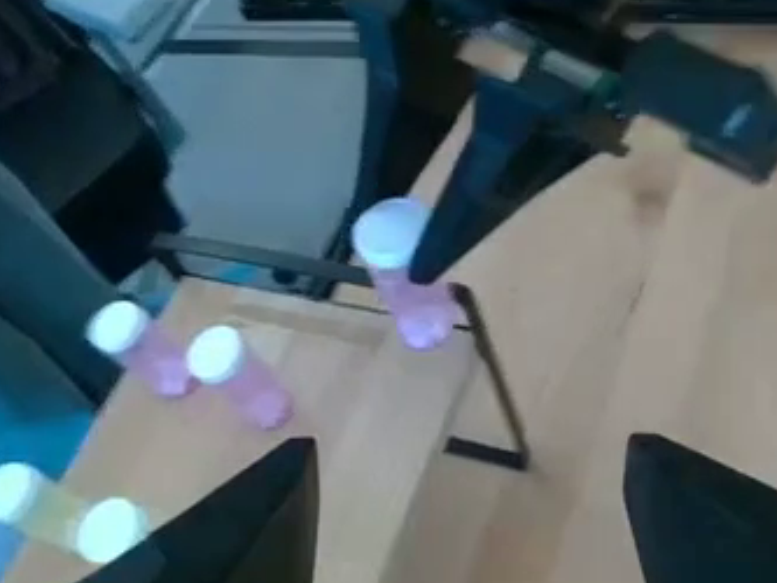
- If every pixel's x is replaced by image width minus x, does the bottle located at <225, 362> then sit to the right or left of the white cap located at <393, 222>?
A. left B. right
- B
- Pushing it away from the image centre, which direction does the bottle located at <225, 362> go: left or right?
A. left B. right
- A
- If the photo is revealed on screen with an upward wipe, which of the bottle located at <225, 362> or the white cap located at <393, 222> shows up first?
A. the white cap B. the bottle
- B
